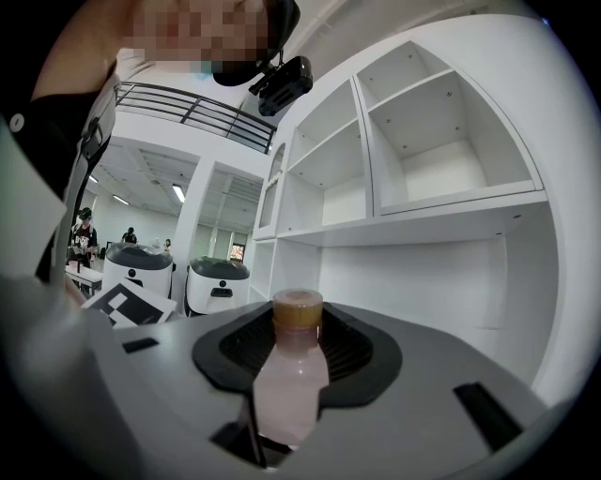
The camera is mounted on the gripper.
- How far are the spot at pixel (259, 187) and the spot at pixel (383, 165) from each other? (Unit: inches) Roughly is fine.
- Straight line: 105 inches.
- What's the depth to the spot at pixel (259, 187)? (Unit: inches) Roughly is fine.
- Somewhere near 104 inches.
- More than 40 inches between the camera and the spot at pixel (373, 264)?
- no
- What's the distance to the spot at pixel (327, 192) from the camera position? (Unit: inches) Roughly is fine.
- About 30 inches from the camera.
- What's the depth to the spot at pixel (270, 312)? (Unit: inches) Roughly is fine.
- I'd say 4 inches.
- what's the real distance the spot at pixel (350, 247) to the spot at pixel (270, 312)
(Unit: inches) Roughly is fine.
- Roughly 22 inches.
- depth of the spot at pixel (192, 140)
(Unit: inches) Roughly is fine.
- Depth: 60 inches.
